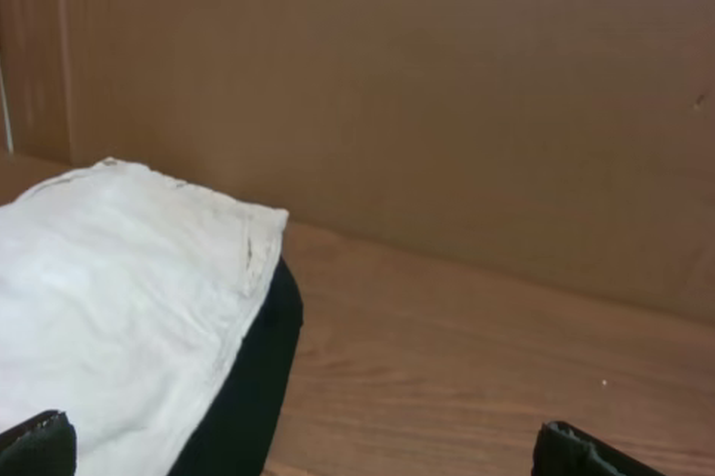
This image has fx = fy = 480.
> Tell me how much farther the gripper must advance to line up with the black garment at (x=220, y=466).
13.9 centimetres from the fingertips.
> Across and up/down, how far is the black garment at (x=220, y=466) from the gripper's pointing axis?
Move the gripper 5.4 centimetres left and 16.4 centimetres down.
